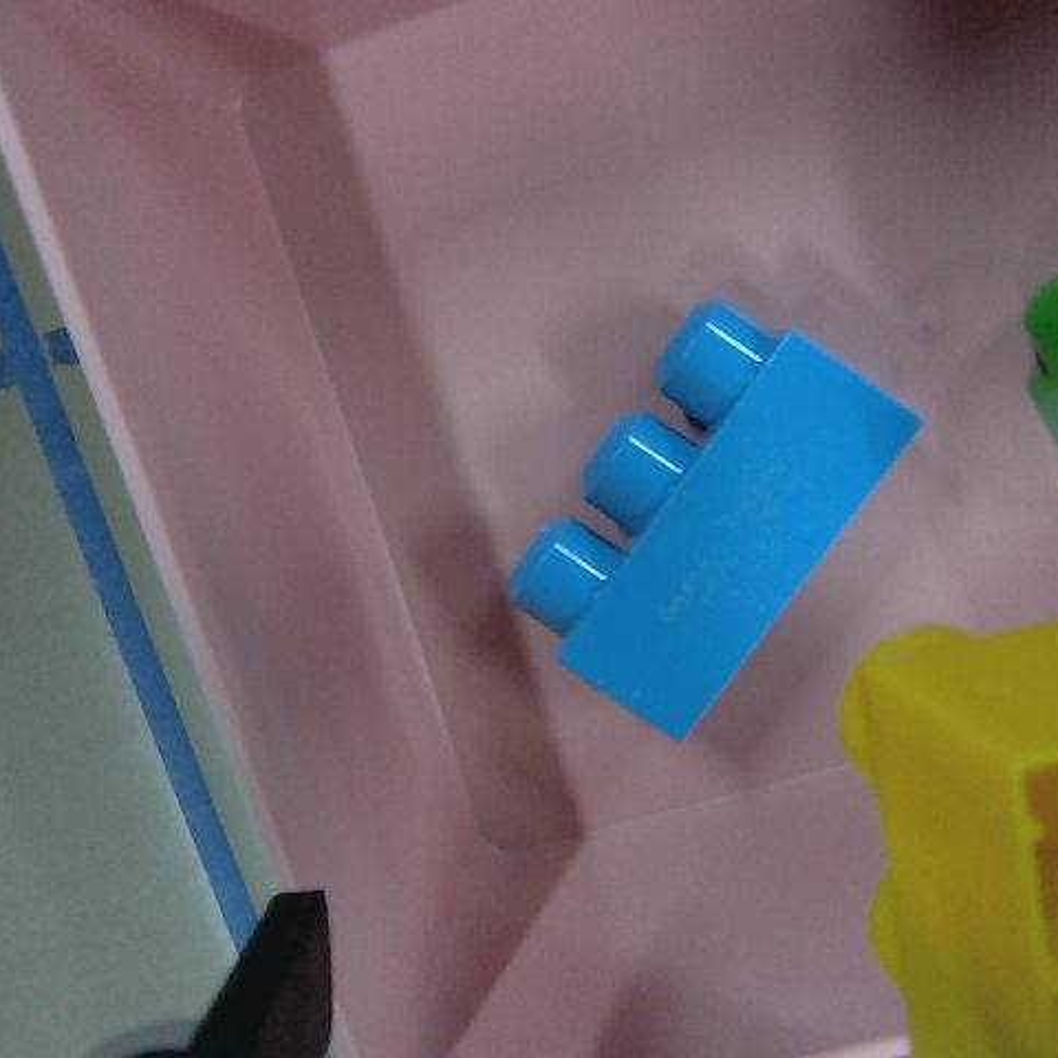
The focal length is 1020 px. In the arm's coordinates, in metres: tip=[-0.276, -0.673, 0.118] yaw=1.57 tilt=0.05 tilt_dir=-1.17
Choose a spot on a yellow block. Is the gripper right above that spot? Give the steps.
Yellow block: pixel (1054, 869)
Spot straight below the gripper: (640, 718)
Offset right in the picture ≈ 0.056 m
Offset up in the picture ≈ 0.012 m (as if seen from straight overhead; perspective puts the point's pixel below the landing spot)
Picture right, in the arm's axes = (cos(yaw), sin(yaw)) = (cos(1.57), sin(1.57)) = (0.001, 1.000)
Picture up, in the arm's axes = (-sin(yaw), cos(yaw)) = (-1.000, 0.001)
Move = offset right × picture right + offset up × picture up = 0.056 × (0.001, 1.000) + 0.012 × (-1.000, 0.001) = (-0.012, 0.056) m
Goal = tip + move = (-0.276, -0.673) + (-0.012, 0.056) = (-0.288, -0.617) m
Distance to move = √((-0.012)² + 0.056²) = 0.057 m
Lined up (within 0.02 m)? 0.057 ≥ 0.02, so no
